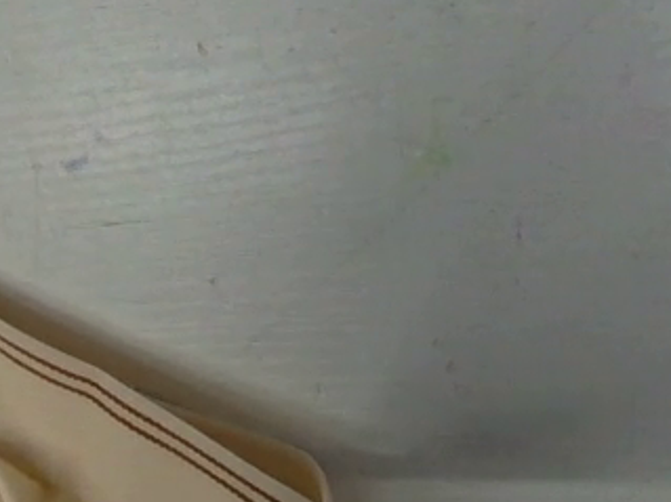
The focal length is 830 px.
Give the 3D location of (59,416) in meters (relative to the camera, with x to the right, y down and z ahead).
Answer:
(-0.047, 0.028, 0.140)

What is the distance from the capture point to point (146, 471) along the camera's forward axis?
0.138 metres

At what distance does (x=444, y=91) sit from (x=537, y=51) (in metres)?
0.012

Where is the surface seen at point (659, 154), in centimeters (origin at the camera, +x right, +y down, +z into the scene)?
(3.9, -1.2, 10.0)

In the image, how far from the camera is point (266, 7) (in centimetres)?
10.0

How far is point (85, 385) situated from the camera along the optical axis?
5.38 inches

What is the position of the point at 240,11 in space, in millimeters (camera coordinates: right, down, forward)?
(-12, -29, 101)

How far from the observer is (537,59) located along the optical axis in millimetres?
97

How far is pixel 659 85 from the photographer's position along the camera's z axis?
0.312 feet

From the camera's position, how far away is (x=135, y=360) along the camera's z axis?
144 mm

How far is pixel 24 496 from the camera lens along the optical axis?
14.4 cm

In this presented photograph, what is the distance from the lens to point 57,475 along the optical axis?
145mm

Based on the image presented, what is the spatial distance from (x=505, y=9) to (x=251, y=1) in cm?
3.0

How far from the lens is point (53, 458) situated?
0.473ft
